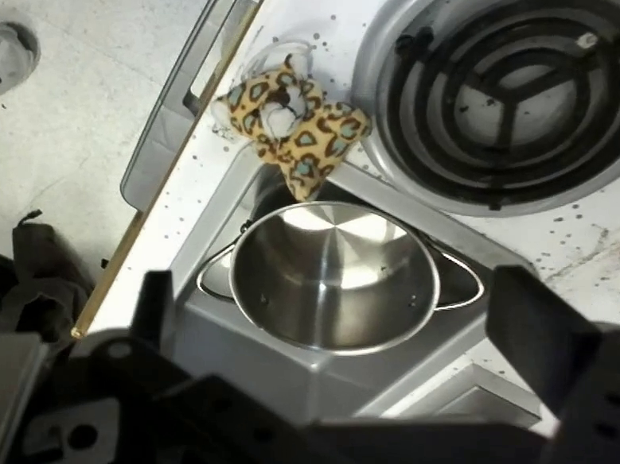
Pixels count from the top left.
[INFO] Euclidean distance the black-coiled burner @ 523,87 to point 467,99 (millimeters): 23
[INFO] estimated depth of point 438,290 (millimeters): 348
[INFO] the black-coiled burner @ 523,87 observed depth (millimeters): 262
[INFO] point 286,358 observed depth (millimeters): 451
